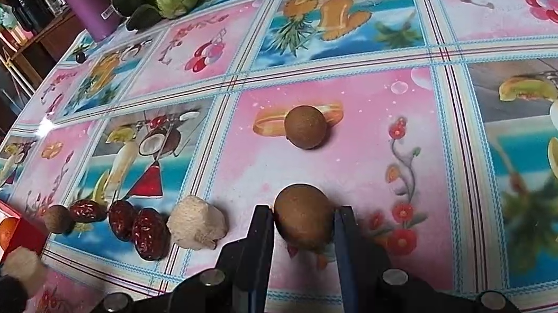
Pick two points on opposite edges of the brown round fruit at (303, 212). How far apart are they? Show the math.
Real size ~ 2.5 cm
Opposite edges: (301, 248), (305, 184)
Size in pixels = sqrt((305 - 301)**2 + (248 - 184)**2) = 64 px
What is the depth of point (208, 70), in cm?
25.7
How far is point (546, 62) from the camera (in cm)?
15.4
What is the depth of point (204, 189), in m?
0.176
